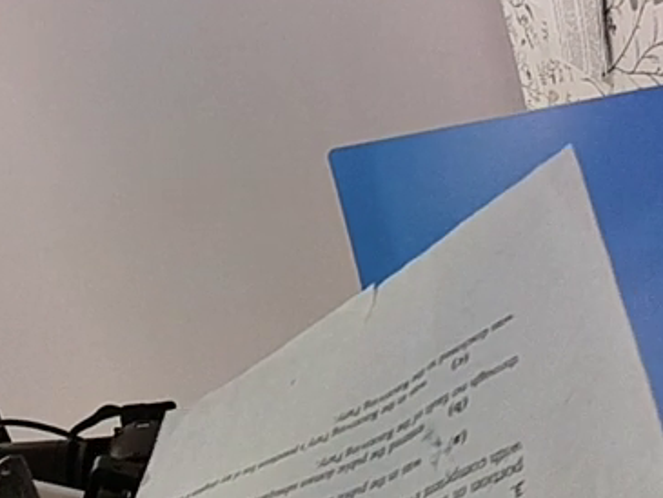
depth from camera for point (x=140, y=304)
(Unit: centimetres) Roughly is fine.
It's 88 centimetres away.
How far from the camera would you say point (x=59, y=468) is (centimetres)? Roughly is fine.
About 29 centimetres.
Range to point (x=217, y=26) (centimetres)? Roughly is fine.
76 centimetres or so.
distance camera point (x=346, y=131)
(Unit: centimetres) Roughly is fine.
I'd estimate 79 centimetres.
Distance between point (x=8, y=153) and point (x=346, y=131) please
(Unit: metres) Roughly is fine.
It's about 0.51 metres.
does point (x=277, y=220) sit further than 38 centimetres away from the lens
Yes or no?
yes
